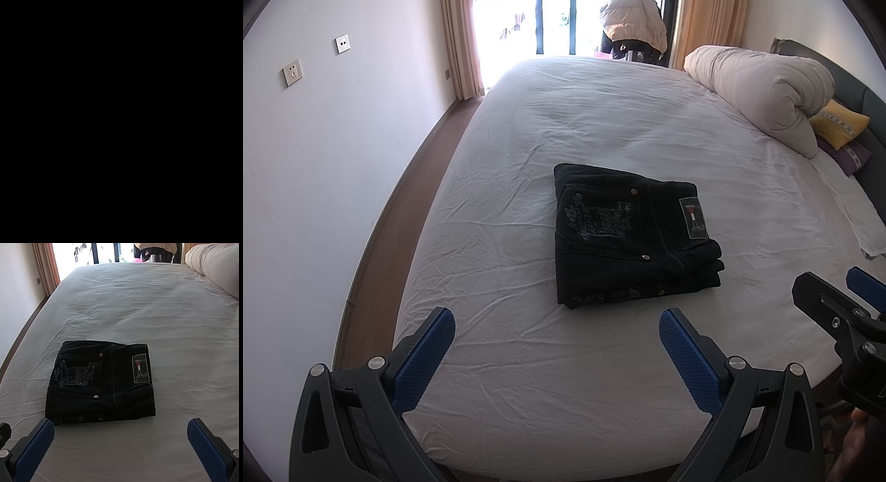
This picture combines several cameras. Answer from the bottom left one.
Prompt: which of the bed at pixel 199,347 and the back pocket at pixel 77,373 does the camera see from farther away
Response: The bed.

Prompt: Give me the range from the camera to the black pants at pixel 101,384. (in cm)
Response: 39.2 cm.

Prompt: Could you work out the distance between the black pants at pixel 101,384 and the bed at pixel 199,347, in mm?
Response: 347 mm.

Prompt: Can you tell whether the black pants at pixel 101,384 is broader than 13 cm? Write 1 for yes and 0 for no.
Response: 1

